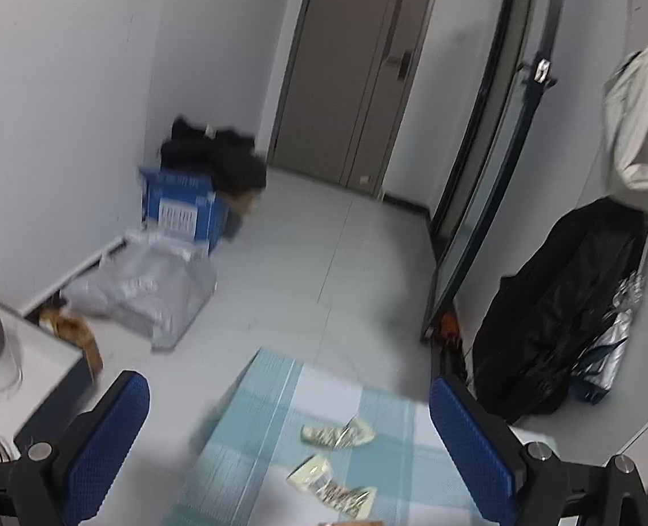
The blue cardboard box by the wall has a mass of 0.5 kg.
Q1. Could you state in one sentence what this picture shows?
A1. The picture shows a gripper positioned above a checked cloth with small wrapped items on it, inside a room with a door in the background.

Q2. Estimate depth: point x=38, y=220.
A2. 66.8cm

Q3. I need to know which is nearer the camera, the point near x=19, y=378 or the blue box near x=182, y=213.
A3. the point near x=19, y=378

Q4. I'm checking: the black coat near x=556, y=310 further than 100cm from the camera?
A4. no

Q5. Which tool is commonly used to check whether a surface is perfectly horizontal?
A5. A spirit level

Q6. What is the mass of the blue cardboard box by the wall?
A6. 0.5 kg

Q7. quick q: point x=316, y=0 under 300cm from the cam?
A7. yes

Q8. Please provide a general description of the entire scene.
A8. The photo shows an indoor space with a pale tiled floor, light walls and a closed grey-brown door at the far end. Various belongings, including a box, a plastic bag and dark fabric items, are placed along the sides. In the foreground, two gripper fingers with blue pads frame a checked cloth surface on which small shiny packets lie.

